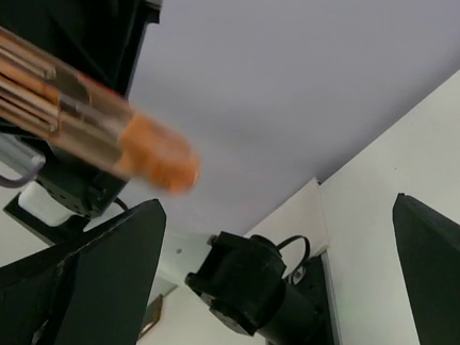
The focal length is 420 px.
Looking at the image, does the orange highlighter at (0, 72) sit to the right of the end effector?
Nope
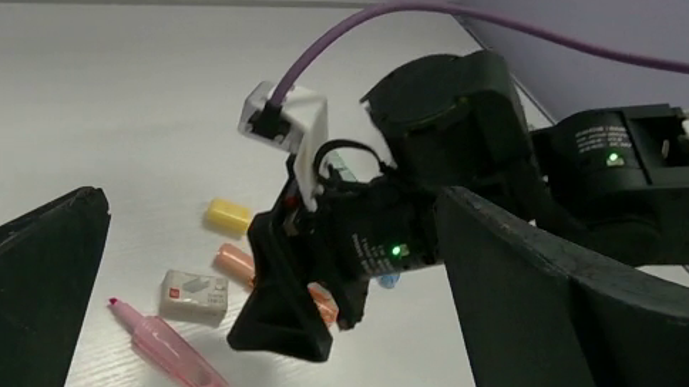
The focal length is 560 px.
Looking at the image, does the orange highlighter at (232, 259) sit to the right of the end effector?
Nope
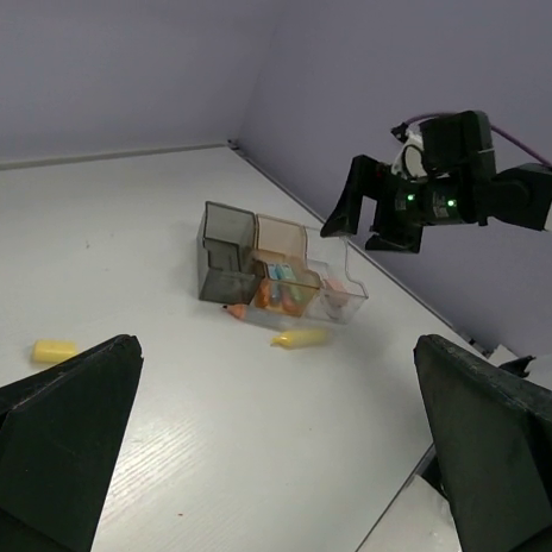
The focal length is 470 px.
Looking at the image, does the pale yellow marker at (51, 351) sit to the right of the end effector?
Nope
